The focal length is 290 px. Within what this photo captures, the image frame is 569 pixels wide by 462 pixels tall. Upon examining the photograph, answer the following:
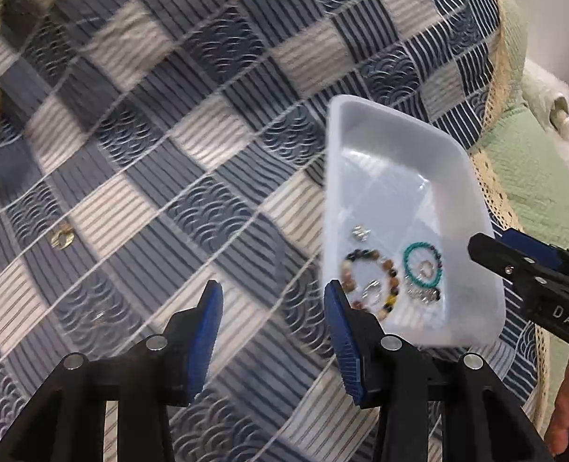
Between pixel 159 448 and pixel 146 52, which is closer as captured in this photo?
pixel 159 448

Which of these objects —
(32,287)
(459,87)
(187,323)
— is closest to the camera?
(187,323)

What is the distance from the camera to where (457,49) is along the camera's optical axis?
0.29 meters

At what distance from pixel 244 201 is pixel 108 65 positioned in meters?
0.21

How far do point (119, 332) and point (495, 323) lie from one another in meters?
0.35

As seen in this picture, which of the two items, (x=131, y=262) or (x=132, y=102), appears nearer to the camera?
(x=131, y=262)

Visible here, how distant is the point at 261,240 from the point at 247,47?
0.20 m

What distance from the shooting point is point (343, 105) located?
1.039 ft

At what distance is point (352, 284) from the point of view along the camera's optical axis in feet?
0.90

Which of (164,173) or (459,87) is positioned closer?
(164,173)

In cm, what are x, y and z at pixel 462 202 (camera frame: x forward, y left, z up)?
(32.1, -23.1, 3.4)

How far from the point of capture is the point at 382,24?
26.1 centimetres

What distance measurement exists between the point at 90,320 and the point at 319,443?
0.732 feet

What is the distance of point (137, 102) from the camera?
0.27 m

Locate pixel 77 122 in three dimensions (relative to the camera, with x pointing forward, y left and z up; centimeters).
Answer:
(25.8, 24.1, 12.4)

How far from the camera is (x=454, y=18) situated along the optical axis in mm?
256

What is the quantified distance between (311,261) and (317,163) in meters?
0.13

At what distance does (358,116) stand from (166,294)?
0.983 feet

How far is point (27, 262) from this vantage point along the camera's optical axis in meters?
0.20

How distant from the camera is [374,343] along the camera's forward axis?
3.13 inches

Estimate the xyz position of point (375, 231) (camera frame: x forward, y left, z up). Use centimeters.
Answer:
(31.9, -10.4, -0.1)

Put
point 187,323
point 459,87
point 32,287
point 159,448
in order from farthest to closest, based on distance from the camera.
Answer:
point 459,87 > point 32,287 > point 187,323 > point 159,448

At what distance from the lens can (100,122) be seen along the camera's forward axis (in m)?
0.27
